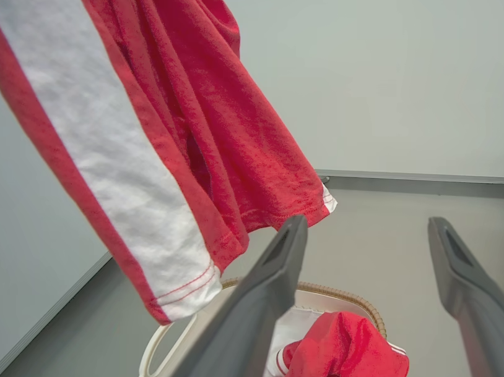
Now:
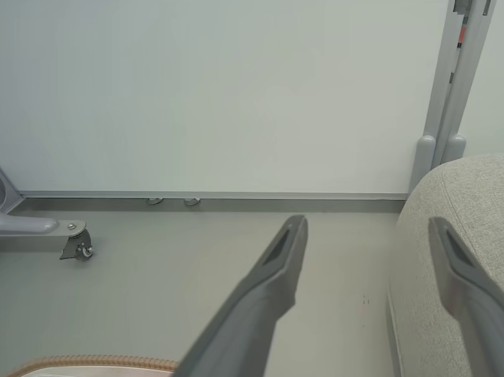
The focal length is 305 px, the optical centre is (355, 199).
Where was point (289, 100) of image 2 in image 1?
[421, 86]
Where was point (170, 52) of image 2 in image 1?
[326, 48]
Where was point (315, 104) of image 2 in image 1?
[444, 89]
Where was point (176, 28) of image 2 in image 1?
[333, 28]
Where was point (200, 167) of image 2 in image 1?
[336, 148]
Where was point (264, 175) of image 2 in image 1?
[389, 157]
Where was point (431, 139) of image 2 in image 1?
out of view
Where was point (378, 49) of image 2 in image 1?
out of view
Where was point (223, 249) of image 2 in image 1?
[350, 220]
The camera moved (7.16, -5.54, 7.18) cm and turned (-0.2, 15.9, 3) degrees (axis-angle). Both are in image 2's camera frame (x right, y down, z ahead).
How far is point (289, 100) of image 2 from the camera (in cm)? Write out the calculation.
Same point in image 1: (421, 86)
Lens distortion: small
Corrected for the turn = (421, 86) rotated by (0.2, -15.9, -3) degrees = (329, 86)
Shift in x = 329 - 289 = 40 px
Pixels from centre = 329 - 355 = -26 px
Depth = (focal length * move right - pixels from centre * move ahead) / shift = (305 * 7.16 - (-26) * 7.18) / 40 = (2183.8 - (-186.68)) / 40 = 2370.48 / 40 = 59.3 cm
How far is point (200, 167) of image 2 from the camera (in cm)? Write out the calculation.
Same point in image 1: (336, 148)
Lens distortion: small
Corrected for the turn = (336, 148) rotated by (0.2, -15.9, -3) degrees = (244, 147)
Shift in x = 244 - 200 = 44 px
Pixels from centre = 244 - 355 = -111 px
Depth = (focal length * move right - pixels from centre * move ahead) / shift = (305 * 7.16 - (-111) * 7.18) / 44 = (2183.8 - (-796.98)) / 44 = 2980.78 / 44 = 67.7 cm
